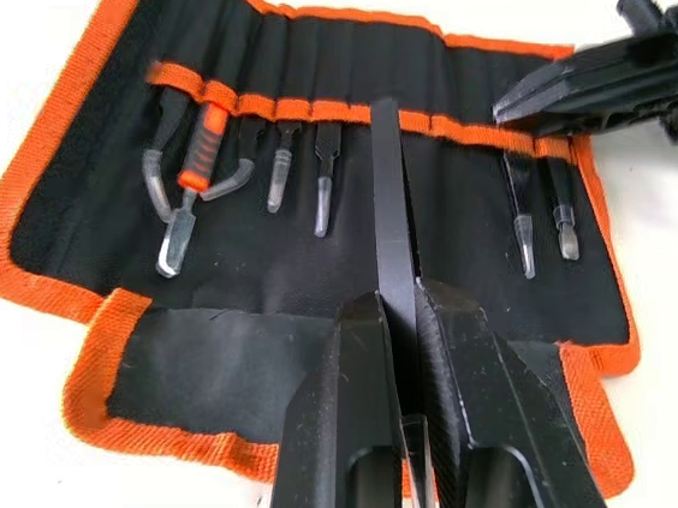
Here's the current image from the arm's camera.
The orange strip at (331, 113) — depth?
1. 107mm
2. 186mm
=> 2.
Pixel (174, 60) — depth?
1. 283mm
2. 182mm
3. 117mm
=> 2.
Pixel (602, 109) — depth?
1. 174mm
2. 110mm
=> 1.
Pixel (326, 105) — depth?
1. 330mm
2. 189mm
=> 2.
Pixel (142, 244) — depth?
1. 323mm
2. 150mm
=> 2.
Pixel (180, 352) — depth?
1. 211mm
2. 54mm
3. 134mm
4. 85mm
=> 3.
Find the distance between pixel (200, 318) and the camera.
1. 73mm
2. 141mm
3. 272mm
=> 2.
